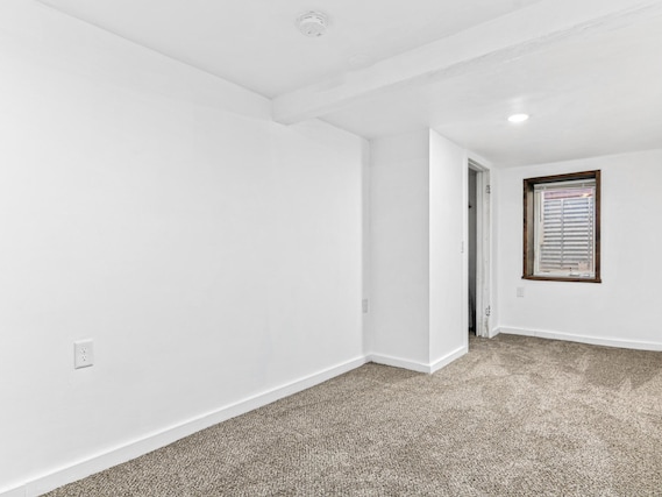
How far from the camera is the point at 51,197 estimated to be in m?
1.96

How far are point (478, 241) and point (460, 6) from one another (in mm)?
3522

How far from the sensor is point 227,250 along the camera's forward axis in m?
2.72

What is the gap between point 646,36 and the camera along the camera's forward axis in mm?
2032

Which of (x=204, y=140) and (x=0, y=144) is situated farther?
(x=204, y=140)

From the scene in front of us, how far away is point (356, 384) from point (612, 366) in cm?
237

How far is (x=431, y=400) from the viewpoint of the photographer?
2990 mm

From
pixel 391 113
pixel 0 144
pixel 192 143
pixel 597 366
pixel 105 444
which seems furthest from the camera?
pixel 597 366

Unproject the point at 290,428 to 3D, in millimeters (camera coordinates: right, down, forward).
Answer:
(-243, 1081, 2567)

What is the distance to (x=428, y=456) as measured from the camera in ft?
7.27

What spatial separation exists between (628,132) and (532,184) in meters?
1.53

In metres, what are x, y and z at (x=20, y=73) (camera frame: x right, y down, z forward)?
(-1.34, -0.75, 1.87)

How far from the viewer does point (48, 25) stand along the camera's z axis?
6.38 ft

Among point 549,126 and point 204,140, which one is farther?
point 549,126

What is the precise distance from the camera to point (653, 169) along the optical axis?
14.2 ft

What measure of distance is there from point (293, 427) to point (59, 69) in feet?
7.36

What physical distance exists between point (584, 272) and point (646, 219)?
2.83ft

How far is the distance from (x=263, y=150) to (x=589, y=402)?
2.85 meters

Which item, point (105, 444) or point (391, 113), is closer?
point (105, 444)

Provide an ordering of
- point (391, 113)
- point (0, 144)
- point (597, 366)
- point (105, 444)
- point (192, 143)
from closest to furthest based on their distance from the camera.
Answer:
point (0, 144), point (105, 444), point (192, 143), point (391, 113), point (597, 366)

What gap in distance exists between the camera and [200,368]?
2575 millimetres

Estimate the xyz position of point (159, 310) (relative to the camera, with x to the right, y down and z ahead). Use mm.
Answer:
(-943, 340, 2374)

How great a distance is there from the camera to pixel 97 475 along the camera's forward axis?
207cm
